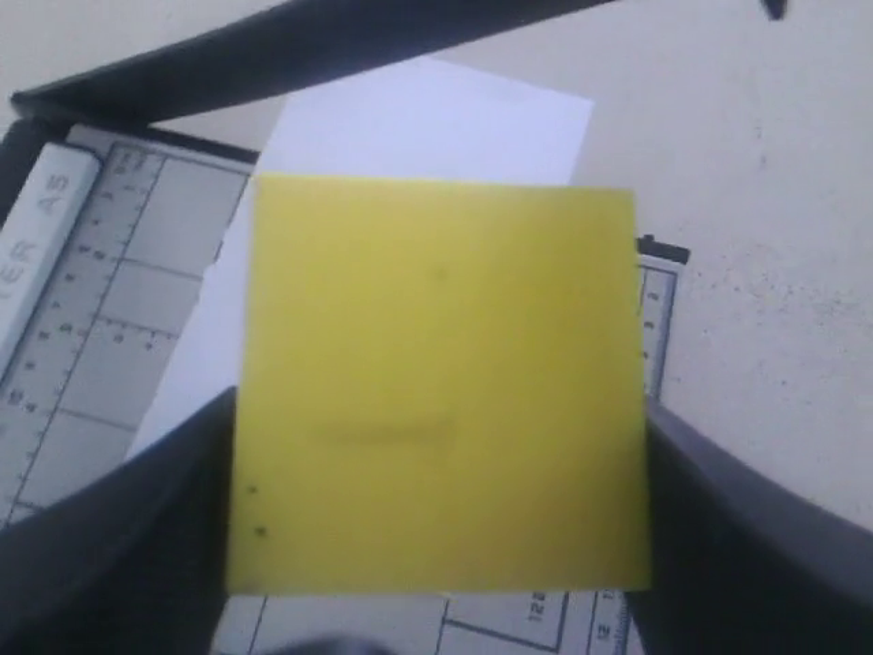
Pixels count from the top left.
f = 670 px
How wide is the paper at (441, 405) from the gripper's point of view in centimetres? Just the number.
5.4
How far does the paper at (441, 405) lie from the point of view of this shot in centimetres? Just the number.
8.7
